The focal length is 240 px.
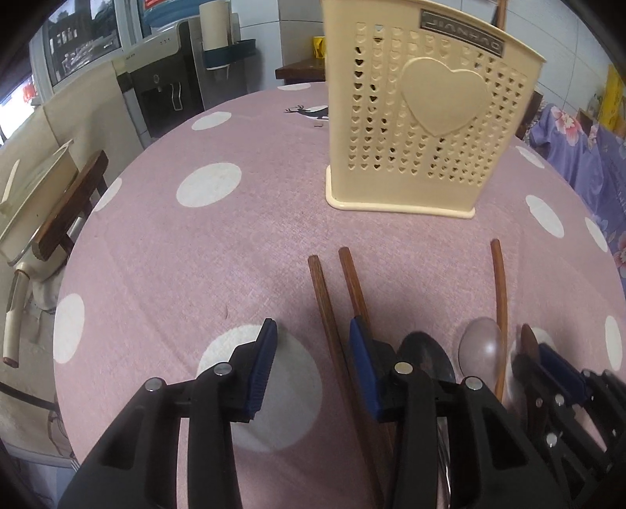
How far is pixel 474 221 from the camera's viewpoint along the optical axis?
17.2 cm

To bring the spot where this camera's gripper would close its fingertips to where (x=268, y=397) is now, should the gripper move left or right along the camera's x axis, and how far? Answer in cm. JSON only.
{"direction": "left", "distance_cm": 2.3}

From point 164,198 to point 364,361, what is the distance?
22.9 cm

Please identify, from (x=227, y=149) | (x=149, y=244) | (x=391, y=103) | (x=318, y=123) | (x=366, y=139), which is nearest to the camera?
(x=391, y=103)

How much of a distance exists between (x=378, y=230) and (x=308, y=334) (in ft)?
0.293

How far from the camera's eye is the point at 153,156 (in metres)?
0.264

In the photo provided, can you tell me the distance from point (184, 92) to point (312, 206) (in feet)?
2.284

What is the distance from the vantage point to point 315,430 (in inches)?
3.83

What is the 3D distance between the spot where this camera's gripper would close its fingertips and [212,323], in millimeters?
60

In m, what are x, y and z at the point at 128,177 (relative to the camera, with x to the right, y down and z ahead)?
(-0.253, -0.117, 0.240)

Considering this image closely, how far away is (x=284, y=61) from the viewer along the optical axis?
60.2 cm

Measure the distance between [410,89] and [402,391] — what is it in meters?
0.140

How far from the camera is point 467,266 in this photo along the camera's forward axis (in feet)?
0.484

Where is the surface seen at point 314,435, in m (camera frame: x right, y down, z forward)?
(0.000, 0.084, 0.096)

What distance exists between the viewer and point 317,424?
9.9cm

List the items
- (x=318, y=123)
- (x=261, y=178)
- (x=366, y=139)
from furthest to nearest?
(x=318, y=123) > (x=261, y=178) > (x=366, y=139)

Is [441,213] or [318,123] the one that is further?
[318,123]

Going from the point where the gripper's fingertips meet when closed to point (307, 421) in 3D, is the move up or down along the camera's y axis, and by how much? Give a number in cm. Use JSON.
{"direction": "down", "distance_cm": 4.3}

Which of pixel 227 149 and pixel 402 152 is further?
pixel 227 149

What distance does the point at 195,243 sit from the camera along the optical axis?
0.545ft

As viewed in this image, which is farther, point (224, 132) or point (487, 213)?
point (224, 132)

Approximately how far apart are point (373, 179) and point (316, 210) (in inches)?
1.94

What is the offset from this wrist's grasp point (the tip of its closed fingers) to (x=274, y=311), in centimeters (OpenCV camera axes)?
(-2.2, -0.7, 0.4)

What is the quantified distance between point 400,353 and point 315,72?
762mm

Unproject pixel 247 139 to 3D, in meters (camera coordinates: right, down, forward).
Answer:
(-0.080, -0.149, 0.256)

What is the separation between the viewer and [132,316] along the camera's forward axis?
0.132 metres

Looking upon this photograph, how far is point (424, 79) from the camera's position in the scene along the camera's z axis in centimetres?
8.9
